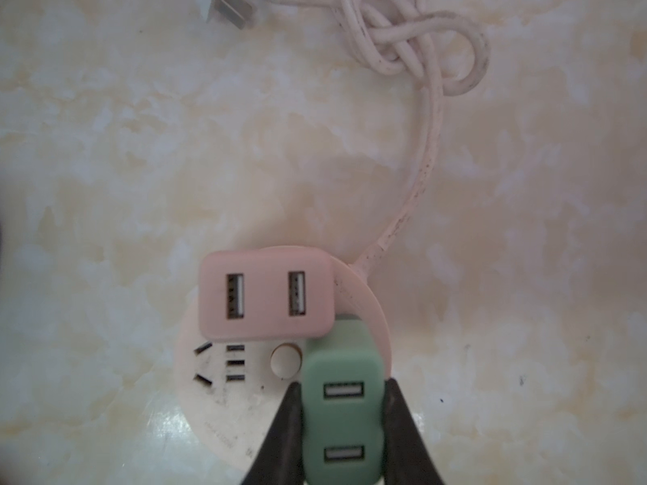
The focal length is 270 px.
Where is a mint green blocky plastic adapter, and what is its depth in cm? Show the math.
Pixel: (343, 374)
Opposite edges: (301, 400), (382, 400)
Size in the image = 382 − 301 = 81 px
Actual size ≈ 2.2 cm
Depth = focal length × actual size ÷ size in the image = 270 × 2.2 ÷ 81 = 7.3 cm
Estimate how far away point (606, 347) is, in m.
0.17
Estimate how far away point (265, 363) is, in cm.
11.5
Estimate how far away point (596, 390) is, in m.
0.17
